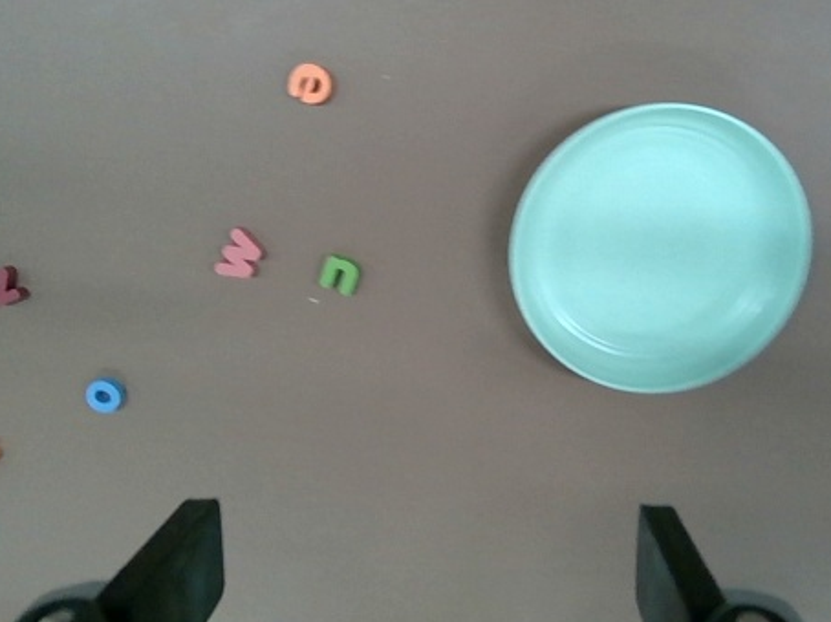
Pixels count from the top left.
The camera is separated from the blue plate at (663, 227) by 49 centimetres.
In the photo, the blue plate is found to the right of the gripper.
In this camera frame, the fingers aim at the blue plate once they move up.
